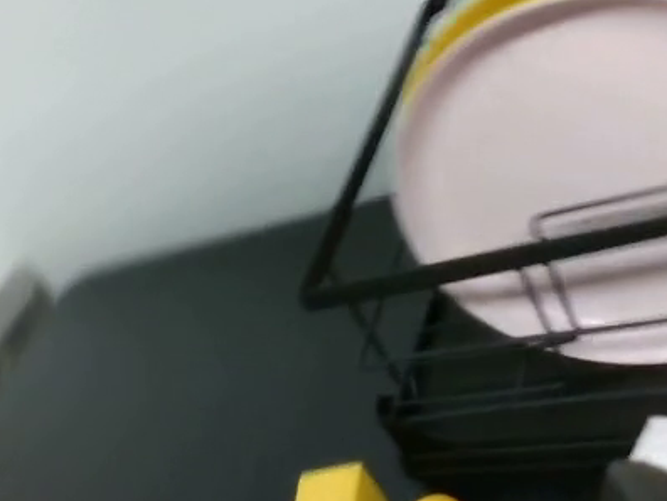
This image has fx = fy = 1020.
Depth of the surface at (59,449) minus depth of the surface at (522,311)? Tell me briefly. About 0.178 m further away.
Depth of the surface at (192,270) minus depth of the surface at (479,484)? Tell me briefly. About 0.283 m further away.
Estimate depth: the surface at (324,70). Tell me briefly. Roughly 0.763 m from the viewpoint.
